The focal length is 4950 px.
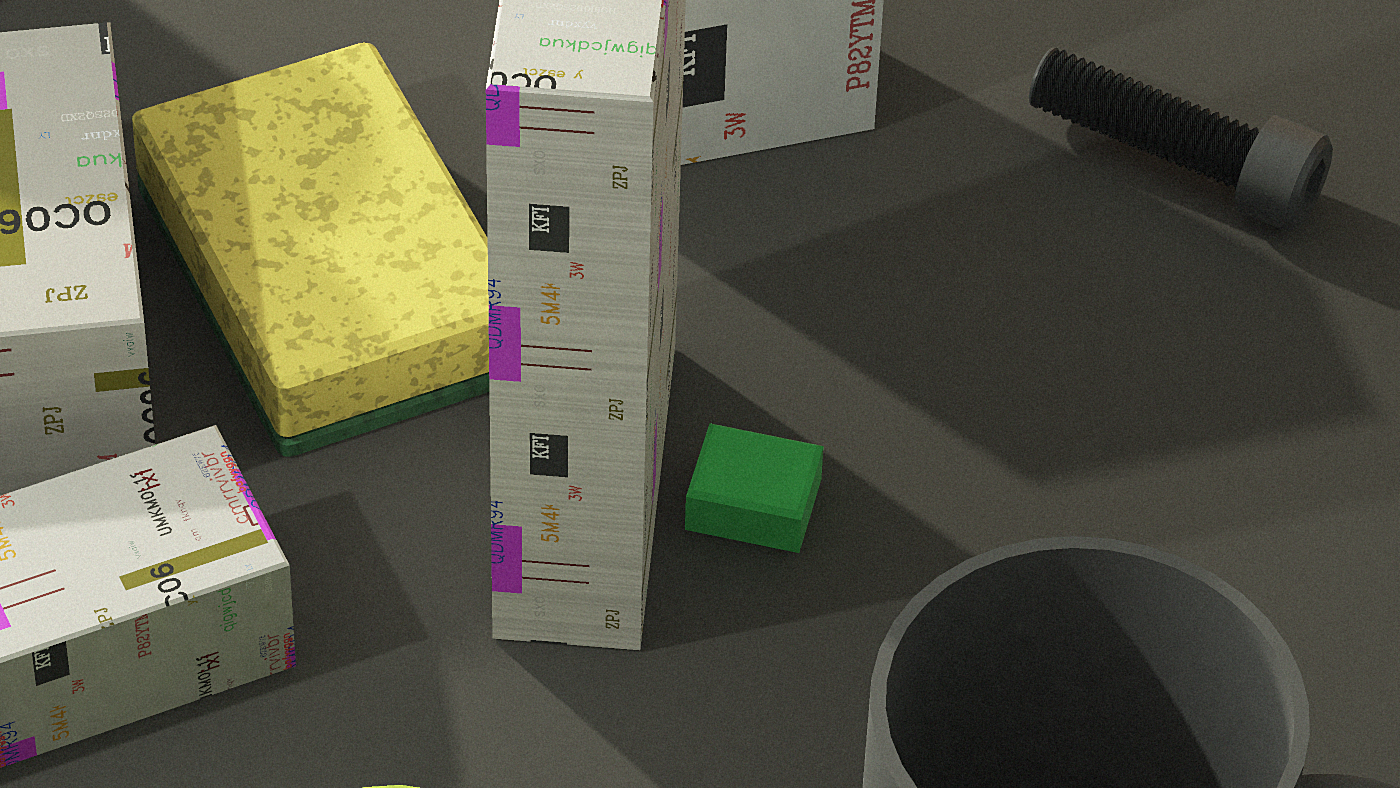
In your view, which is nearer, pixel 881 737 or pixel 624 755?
pixel 881 737

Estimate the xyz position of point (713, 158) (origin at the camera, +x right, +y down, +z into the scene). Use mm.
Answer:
(3, -57, 1198)

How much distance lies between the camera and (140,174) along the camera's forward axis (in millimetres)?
1179

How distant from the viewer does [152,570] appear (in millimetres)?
1064

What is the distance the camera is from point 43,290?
108.4 centimetres

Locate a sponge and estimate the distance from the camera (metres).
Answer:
(322,245), 1.141 metres

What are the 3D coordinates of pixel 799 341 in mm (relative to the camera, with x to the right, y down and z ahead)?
(23, -12, 1161)

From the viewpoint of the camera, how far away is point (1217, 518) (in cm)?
112.8

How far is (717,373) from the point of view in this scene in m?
1.154

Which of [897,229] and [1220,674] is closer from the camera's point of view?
[1220,674]

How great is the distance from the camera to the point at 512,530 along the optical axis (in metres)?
1.070

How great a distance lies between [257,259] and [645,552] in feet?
0.401

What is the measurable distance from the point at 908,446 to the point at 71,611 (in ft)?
0.668

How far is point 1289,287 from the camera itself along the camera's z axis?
3.857ft

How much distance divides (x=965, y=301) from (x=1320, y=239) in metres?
0.089

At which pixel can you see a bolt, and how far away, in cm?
[1192, 137], 118.3 cm

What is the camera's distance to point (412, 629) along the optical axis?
3.614ft

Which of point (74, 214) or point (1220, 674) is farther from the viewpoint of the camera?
point (74, 214)
